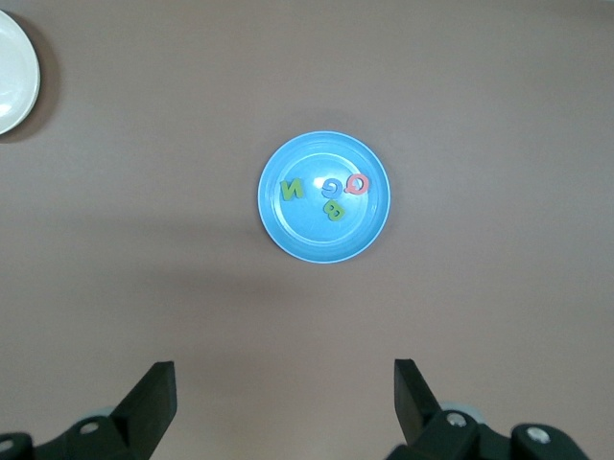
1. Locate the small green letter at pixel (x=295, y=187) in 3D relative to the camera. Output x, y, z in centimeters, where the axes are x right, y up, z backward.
(-2.2, 6.8, -57.2)
